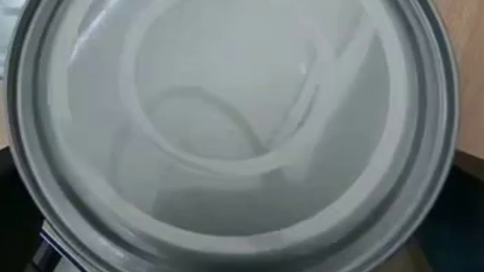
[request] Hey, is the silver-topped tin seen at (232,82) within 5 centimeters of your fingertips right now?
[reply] yep
